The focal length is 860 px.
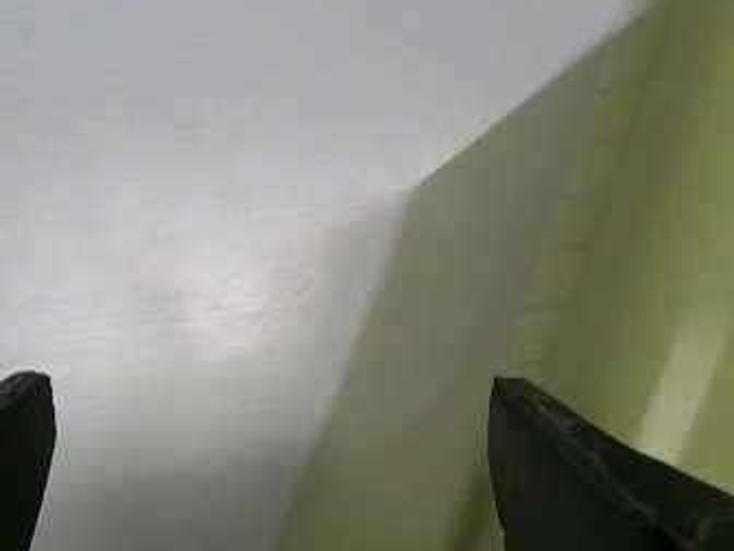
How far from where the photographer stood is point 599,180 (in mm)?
170

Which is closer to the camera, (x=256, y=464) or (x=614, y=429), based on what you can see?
(x=614, y=429)

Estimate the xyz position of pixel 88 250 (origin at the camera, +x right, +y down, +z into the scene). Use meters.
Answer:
(-0.104, -0.009, 0.312)

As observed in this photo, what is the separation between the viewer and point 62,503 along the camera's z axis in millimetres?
300

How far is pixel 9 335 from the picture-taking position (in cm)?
30.2

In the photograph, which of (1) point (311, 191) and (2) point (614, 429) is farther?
(1) point (311, 191)

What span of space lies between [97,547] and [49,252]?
0.109 meters

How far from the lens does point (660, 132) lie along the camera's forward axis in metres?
0.153

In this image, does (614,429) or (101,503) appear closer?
(614,429)

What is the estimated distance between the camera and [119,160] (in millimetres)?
319

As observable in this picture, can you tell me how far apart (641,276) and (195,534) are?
221 millimetres

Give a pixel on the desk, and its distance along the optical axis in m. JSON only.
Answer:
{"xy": [53, 95], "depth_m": 0.316}

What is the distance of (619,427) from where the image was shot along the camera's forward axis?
0.133 meters

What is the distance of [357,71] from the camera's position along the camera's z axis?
13.56 inches

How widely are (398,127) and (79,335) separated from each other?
14.8 cm

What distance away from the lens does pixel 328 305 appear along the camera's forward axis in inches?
13.03

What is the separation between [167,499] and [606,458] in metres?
0.236

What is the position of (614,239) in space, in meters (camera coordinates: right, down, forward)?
(0.043, -0.006, 0.154)
